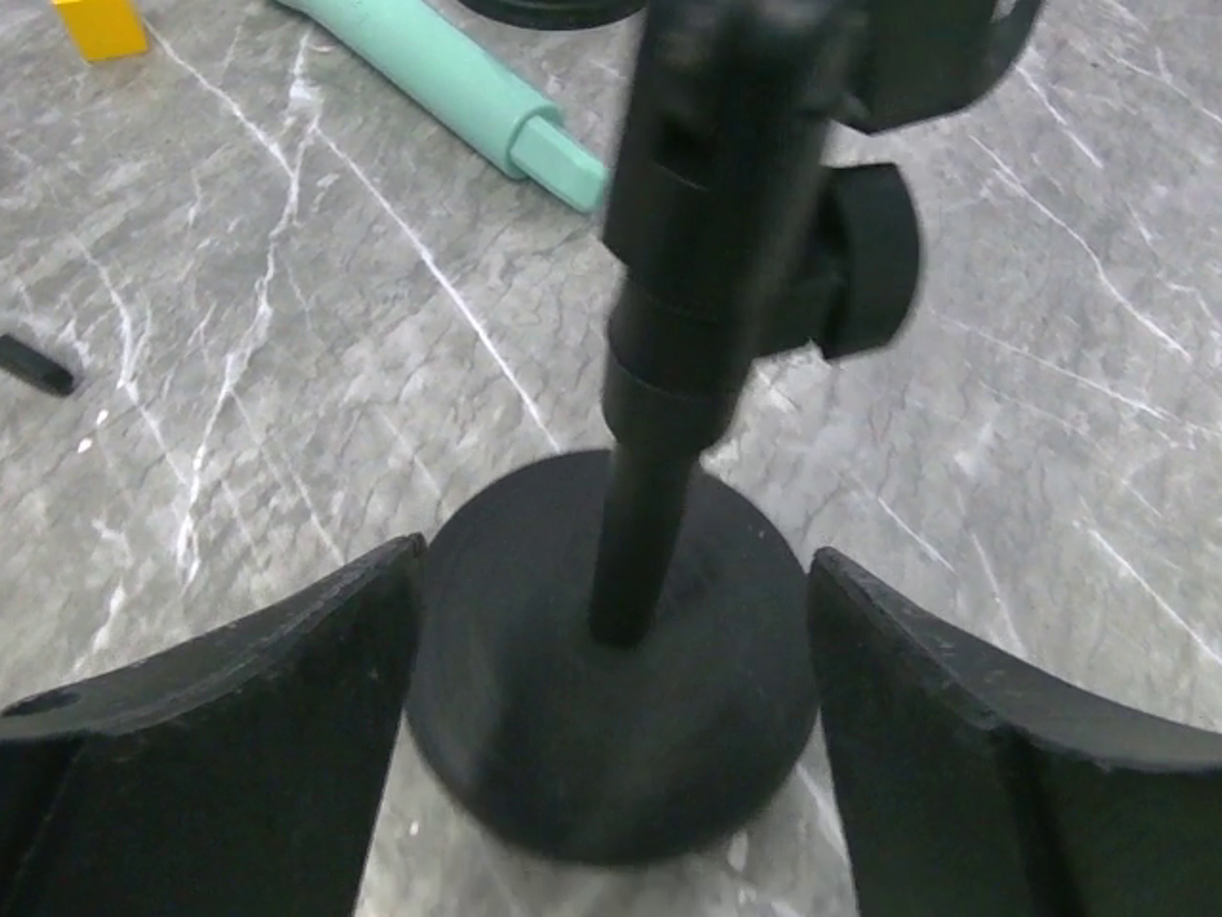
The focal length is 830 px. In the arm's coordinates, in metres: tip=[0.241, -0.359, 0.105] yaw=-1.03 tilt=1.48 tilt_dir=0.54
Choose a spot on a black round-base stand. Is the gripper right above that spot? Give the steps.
Black round-base stand: at (611, 753)
Spot straight below the gripper: (613, 560)
Error right in the picture: about 0.002 m
Error up in the picture: about -0.015 m
Picture right, in the arm's axes = (cos(yaw), sin(yaw)) = (cos(-1.03), sin(-1.03)) = (0.515, -0.857)
Picture up, in the arm's axes = (-sin(yaw), cos(yaw)) = (0.857, 0.515)
Move = error right * picture right + error up * picture up = 0.002 * (0.515, -0.857) + (-0.015) * (0.857, 0.515) = (-0.012, -0.009) m
Goal = tip + move = (0.241, -0.359) + (-0.012, -0.009) = (0.229, -0.368) m
Distance to move = sqrt((-0.012)^2 + (-0.009)^2) = 0.015 m
Lined up (within 0.02 m)? 0.015 < 0.02, so yes
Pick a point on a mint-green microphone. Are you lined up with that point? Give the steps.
Mint-green microphone: at (489, 106)
Spot straight below the gripper: (613, 560)
Error right in the picture: about -0.052 m
Error up in the picture: about 0.211 m
Picture right, in the arm's axes = (cos(yaw), sin(yaw)) = (cos(-1.03), sin(-1.03)) = (0.515, -0.857)
Picture up, in the arm's axes = (-sin(yaw), cos(yaw)) = (0.857, 0.515)
Move = error right * picture right + error up * picture up = -0.052 * (0.515, -0.857) + 0.211 * (0.857, 0.515) = (0.154, 0.153) m
Goal = tip + move = (0.241, -0.359) + (0.154, 0.153) = (0.395, -0.206) m
Distance to move = sqrt(0.154^2 + 0.153^2) = 0.217 m
Lined up (within 0.02 m)? 0.217 >= 0.02, so no
